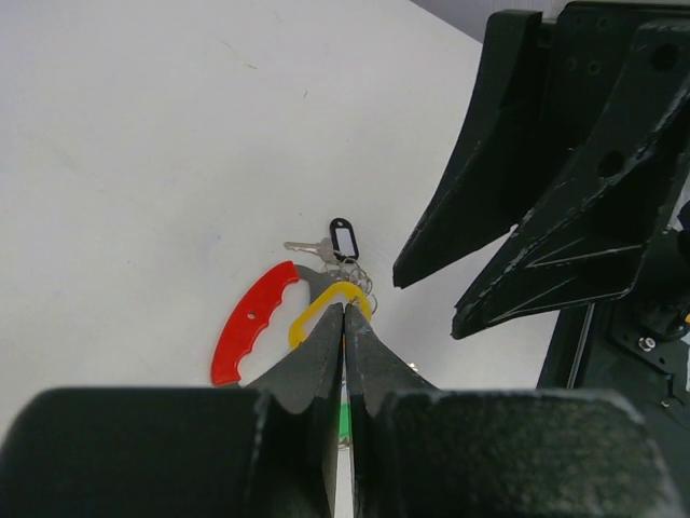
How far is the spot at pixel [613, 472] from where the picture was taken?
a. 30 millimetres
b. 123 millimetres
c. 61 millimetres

a

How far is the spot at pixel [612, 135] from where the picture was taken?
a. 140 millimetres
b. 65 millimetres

a

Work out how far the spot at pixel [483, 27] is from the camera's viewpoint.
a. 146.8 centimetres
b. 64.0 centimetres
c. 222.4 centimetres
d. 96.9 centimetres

b

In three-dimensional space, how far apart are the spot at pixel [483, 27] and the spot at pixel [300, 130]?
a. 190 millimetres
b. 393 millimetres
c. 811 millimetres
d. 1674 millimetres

b

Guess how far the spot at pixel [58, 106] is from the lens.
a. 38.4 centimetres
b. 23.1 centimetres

a

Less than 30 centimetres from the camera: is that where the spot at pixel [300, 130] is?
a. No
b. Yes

a

